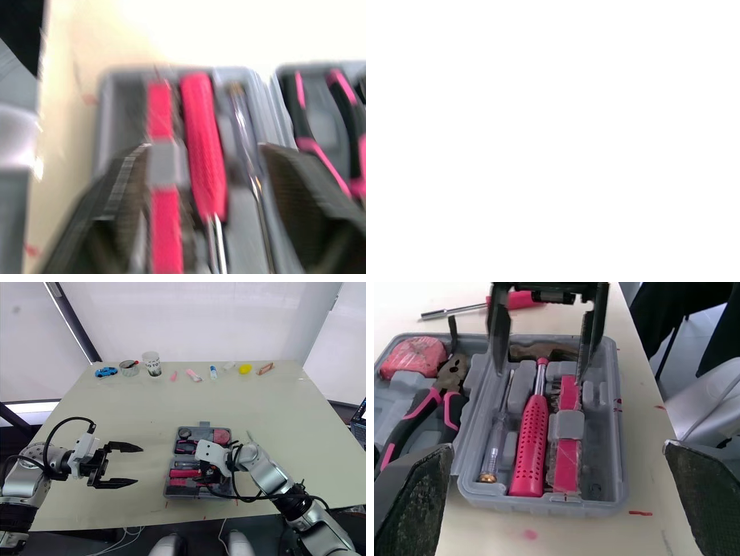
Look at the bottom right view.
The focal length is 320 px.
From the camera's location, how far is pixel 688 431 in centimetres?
42.9

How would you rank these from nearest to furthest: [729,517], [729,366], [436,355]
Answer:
[729,517] → [436,355] → [729,366]

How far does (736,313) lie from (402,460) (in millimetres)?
929

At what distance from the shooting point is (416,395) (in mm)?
273

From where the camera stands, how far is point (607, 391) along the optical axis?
27.8 cm

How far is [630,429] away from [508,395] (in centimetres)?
10.9

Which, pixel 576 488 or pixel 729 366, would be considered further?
pixel 729 366

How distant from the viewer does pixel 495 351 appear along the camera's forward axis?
25.6 centimetres

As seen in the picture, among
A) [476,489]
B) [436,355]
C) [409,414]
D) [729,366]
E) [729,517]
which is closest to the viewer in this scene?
[729,517]

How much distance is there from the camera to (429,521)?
7.8 centimetres

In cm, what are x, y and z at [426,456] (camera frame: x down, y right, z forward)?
(1.0, -3.3, 7.9)

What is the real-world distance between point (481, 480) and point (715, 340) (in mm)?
851

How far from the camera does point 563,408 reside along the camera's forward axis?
26.2 cm

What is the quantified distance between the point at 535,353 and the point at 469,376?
0.227 feet

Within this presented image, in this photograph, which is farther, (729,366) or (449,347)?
(729,366)

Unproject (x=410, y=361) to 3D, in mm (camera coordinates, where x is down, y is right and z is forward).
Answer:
(-57, -147, 308)

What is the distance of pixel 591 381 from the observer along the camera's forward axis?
11.42 inches

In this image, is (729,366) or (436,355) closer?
(436,355)

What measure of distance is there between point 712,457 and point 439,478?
72 mm

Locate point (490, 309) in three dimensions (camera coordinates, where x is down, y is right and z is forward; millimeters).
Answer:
(-84, -51, 239)

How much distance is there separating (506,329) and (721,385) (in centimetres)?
28.6

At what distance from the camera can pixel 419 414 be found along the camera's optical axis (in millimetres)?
257

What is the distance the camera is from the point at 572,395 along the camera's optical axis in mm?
273
